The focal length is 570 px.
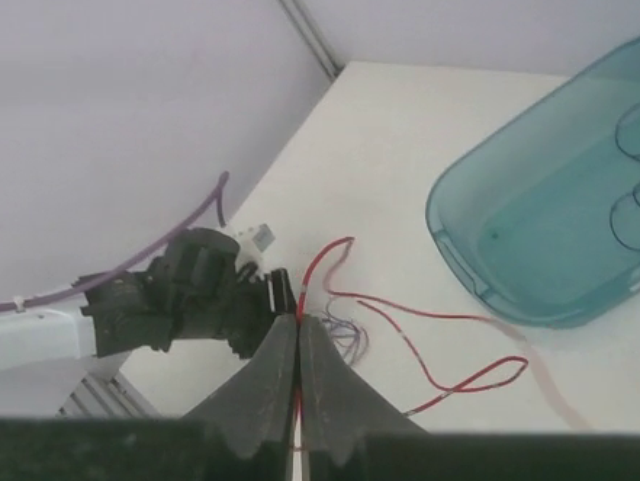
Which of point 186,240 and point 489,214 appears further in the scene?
point 489,214

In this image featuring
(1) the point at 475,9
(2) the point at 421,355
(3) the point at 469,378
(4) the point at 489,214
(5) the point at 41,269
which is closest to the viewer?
(3) the point at 469,378

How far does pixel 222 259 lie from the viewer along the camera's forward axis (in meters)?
0.58

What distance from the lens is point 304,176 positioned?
968mm

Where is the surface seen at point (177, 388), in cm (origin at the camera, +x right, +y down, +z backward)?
(-21.4, 22.2, -83.5)

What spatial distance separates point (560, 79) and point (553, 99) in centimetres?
14.9

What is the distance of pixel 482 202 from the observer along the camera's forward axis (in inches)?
28.14

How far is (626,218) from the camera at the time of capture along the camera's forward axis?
635mm

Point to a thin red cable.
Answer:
(418, 313)

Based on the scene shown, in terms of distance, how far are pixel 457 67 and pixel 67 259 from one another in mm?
696

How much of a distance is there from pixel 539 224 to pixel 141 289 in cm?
46.4

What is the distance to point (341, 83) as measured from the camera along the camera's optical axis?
3.506 ft

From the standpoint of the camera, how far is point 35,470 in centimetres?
3.1

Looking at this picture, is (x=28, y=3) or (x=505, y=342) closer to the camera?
(x=505, y=342)

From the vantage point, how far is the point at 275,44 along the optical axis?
3.407 feet

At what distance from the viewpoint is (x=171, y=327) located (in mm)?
565

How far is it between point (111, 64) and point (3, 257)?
330 millimetres

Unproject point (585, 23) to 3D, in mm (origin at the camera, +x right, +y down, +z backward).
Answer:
(328, -267, -716)
